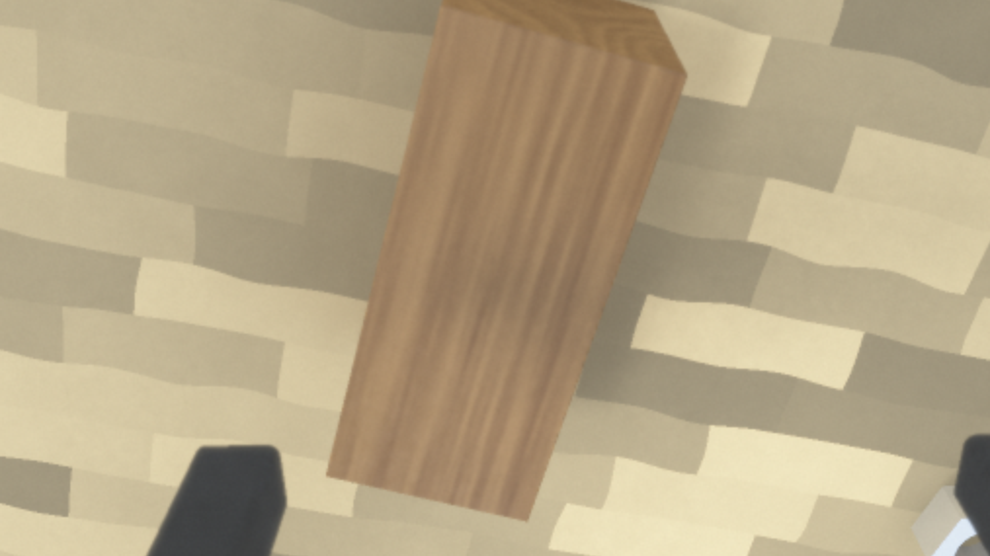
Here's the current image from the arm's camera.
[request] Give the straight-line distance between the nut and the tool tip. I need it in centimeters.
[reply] 16.9 centimeters.
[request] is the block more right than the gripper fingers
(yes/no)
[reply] No.
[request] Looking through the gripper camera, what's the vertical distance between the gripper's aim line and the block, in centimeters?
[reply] Up: 0.3 centimeters.
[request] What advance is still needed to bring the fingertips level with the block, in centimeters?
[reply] 6.4 centimeters.
